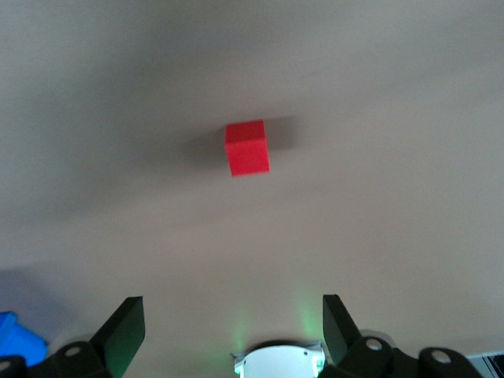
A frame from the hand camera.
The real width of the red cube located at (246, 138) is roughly 3.5 centimeters.
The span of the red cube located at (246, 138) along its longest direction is 4.9 centimeters.
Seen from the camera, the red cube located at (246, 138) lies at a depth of 26.5 centimeters.
